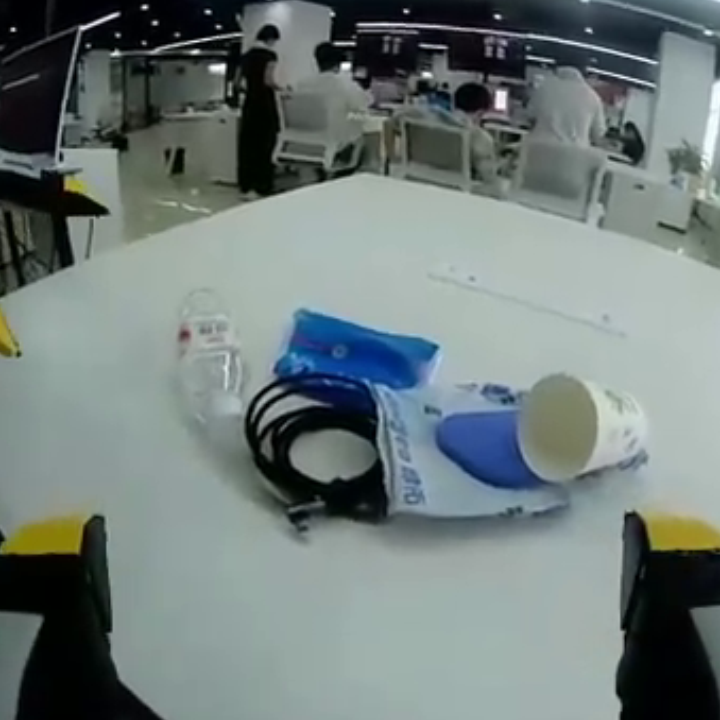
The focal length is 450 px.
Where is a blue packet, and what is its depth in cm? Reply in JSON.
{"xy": [347, 349], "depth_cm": 39.6}
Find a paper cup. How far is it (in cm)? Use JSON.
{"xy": [583, 427], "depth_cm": 25.1}
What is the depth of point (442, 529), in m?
0.260
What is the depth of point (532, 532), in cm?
25.7
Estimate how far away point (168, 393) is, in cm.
35.8
